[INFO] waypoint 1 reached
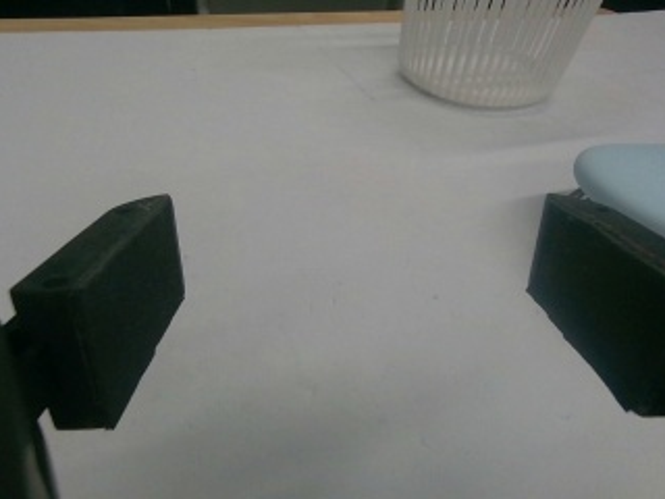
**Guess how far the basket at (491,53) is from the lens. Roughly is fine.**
~29cm

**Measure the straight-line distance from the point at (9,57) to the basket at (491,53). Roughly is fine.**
~33cm

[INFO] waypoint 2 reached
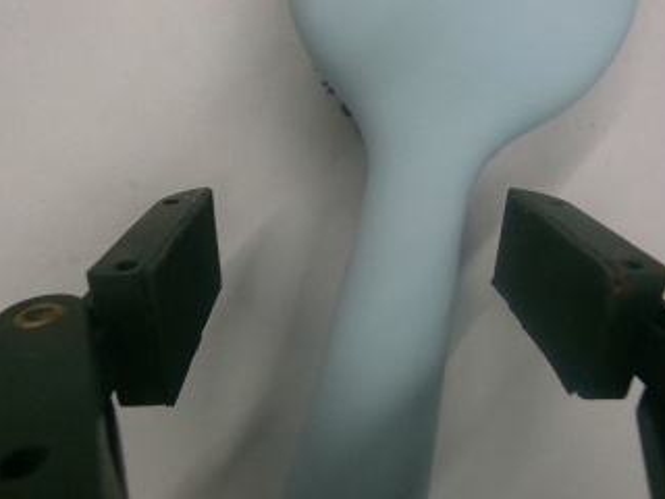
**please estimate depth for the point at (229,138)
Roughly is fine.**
~12cm

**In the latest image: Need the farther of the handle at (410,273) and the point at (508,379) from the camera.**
The point at (508,379)

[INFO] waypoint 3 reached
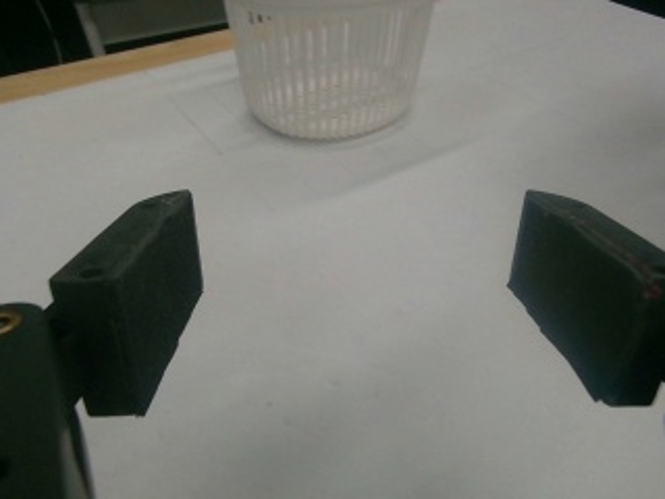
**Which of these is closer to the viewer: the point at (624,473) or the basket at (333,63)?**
The point at (624,473)

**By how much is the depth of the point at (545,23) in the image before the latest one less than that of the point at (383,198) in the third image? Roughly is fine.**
19cm

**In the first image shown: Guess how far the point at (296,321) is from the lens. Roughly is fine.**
~17cm

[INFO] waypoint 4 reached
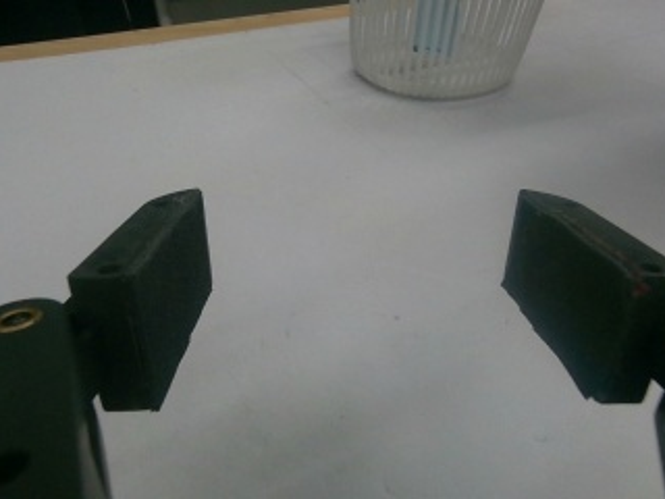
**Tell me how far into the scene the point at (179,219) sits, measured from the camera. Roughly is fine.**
~9cm

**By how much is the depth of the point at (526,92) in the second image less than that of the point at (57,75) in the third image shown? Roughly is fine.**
33cm

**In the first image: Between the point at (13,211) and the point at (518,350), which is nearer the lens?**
The point at (518,350)

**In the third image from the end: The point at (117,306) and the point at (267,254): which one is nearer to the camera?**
The point at (117,306)

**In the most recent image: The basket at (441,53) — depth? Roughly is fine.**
~28cm

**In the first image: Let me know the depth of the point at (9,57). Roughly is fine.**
~31cm

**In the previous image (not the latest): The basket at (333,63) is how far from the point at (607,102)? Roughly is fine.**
~24cm

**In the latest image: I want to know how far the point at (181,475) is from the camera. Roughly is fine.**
~13cm

